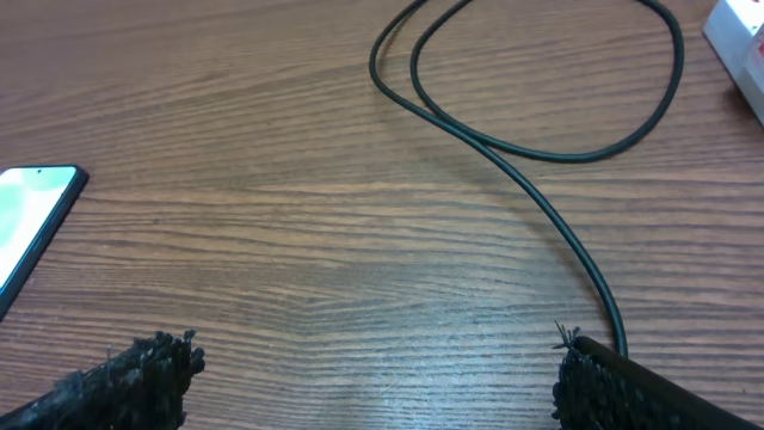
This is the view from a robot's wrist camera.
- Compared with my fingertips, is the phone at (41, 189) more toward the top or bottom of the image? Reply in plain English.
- The phone at (41, 189) is nearer the top of the image than the fingertips.
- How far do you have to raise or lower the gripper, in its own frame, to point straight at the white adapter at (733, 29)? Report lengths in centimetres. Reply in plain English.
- The up/down move of the end effector in its own frame that lines it up with the white adapter at (733, 29) is 7.6 cm up.
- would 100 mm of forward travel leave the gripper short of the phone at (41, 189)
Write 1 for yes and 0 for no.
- 1
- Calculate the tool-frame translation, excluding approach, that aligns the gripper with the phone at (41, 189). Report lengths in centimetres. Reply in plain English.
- The sideways and vertical offset from the gripper's axis to the phone at (41, 189) is 24.4 cm to the left and 2.8 cm down.
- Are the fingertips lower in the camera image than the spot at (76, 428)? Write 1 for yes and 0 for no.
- 0.
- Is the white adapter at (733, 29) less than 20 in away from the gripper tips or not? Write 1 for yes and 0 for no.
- 1
